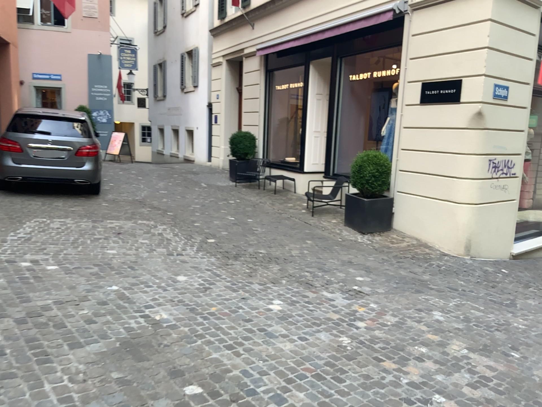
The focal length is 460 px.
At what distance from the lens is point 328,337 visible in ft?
11.7

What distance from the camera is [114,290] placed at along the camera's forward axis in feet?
13.0

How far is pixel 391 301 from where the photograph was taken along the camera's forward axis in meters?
4.72

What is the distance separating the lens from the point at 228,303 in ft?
13.1

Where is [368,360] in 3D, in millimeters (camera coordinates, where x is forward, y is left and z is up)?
(3240, -723, -1110)

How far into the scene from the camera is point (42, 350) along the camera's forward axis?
2.78m

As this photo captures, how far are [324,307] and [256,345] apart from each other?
119 centimetres

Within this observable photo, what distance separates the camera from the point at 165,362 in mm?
2812

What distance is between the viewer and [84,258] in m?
4.85

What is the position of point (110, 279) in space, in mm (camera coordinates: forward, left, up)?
(4242, 1453, -706)

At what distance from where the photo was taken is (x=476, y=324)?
430 cm

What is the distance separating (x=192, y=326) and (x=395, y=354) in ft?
5.03

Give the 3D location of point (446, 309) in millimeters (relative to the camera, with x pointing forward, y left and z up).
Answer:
(4641, -1831, -1074)

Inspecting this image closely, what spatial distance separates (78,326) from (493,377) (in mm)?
2949

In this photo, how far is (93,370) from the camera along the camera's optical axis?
2.60m
